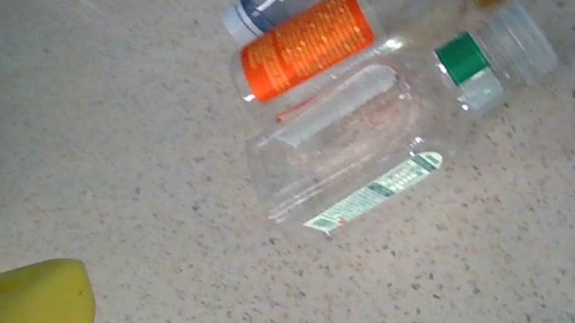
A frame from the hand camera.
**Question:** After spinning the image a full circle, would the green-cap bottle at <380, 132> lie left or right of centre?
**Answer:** Right.

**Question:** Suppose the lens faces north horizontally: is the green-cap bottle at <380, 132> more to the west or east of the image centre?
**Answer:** East.

